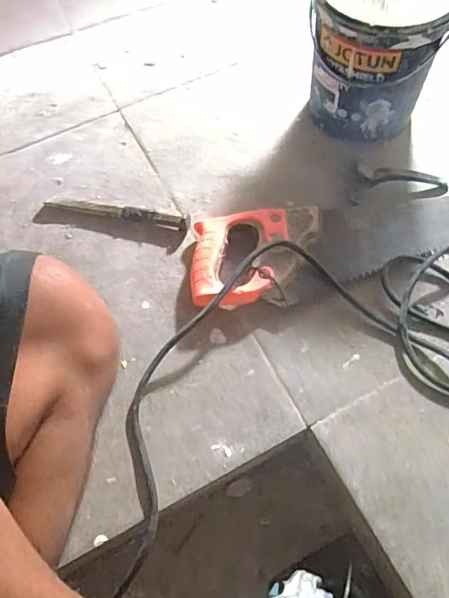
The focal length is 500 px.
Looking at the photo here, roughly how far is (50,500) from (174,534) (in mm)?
209

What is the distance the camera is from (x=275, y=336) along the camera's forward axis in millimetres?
537

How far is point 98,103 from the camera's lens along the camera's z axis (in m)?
0.716

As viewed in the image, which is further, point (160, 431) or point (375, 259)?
point (375, 259)

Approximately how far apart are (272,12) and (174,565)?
85.5cm

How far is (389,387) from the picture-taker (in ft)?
1.665

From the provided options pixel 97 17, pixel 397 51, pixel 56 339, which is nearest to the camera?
pixel 56 339

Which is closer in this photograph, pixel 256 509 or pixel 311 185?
pixel 256 509

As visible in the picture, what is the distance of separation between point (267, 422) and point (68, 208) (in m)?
0.354

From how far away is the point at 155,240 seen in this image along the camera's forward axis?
1.956 ft

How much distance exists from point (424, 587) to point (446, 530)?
5.1cm

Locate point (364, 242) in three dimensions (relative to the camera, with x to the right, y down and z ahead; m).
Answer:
(0.162, -0.065, 0.572)

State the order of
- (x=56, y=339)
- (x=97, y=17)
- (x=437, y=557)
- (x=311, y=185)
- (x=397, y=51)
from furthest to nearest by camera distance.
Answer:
(x=97, y=17)
(x=311, y=185)
(x=397, y=51)
(x=437, y=557)
(x=56, y=339)

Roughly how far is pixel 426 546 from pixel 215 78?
25.27 inches

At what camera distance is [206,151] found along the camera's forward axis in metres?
0.667

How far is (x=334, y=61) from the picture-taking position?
1.862ft

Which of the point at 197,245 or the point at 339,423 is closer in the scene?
the point at 339,423

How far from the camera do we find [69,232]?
61.0 cm

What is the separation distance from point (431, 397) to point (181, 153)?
431 mm

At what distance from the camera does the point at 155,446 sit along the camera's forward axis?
1.618ft

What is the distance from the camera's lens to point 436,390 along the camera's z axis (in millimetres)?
504

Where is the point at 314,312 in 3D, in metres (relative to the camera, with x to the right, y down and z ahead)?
(0.098, 0.015, 0.540)

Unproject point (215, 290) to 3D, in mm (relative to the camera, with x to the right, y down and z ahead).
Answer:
(-10, -10, 535)
